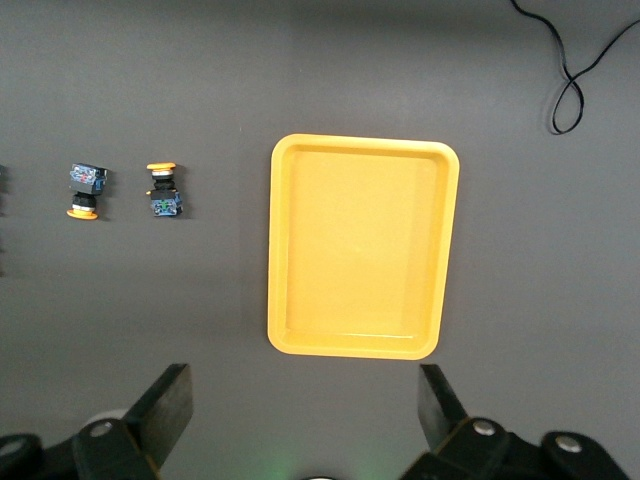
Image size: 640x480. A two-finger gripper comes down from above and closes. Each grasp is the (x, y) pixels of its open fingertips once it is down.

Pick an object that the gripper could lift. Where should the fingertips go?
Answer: [[163, 160], [169, 217]]

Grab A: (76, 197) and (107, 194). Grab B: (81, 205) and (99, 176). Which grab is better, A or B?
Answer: A

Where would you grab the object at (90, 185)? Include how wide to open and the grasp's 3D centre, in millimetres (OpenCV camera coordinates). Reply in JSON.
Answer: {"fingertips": [[75, 163], [94, 221]], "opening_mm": 90, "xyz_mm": [-360, -74, 581]}

